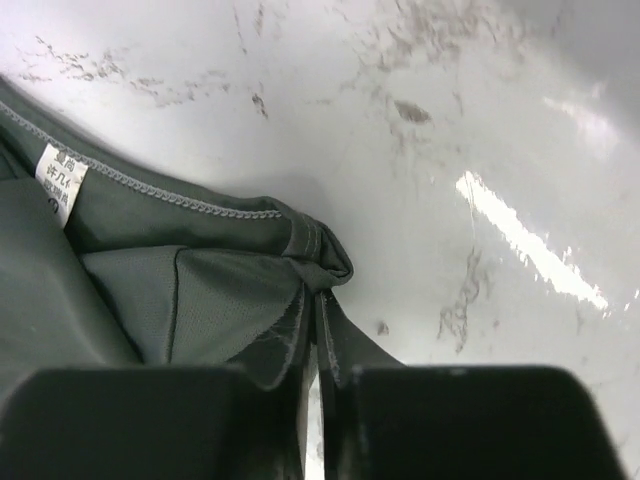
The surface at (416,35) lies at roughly 13.0 centimeters from the camera.
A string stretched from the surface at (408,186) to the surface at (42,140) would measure 14.9 centimeters.
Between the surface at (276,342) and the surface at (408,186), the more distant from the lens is the surface at (408,186).
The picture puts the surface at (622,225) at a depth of 13.0 centimeters.
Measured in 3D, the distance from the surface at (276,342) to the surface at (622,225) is 12.2 centimeters.
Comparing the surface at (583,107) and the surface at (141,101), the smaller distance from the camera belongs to the surface at (583,107).
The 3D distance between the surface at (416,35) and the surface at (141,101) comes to 10.5 centimeters.
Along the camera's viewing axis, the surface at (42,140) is 16.0 centimeters out.
